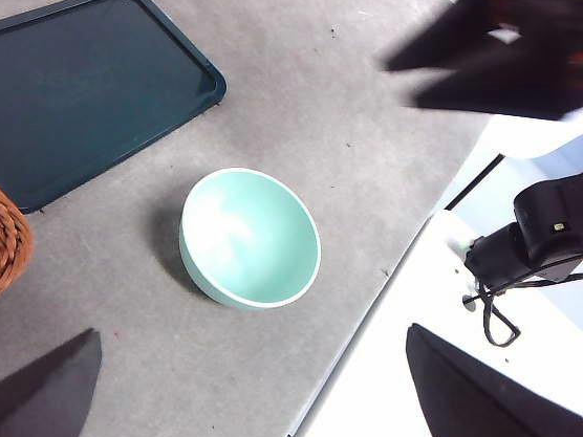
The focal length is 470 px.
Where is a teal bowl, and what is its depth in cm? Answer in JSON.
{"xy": [249, 232], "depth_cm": 43.7}
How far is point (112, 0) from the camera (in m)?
0.50
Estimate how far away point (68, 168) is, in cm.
38.7
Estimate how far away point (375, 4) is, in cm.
74.9
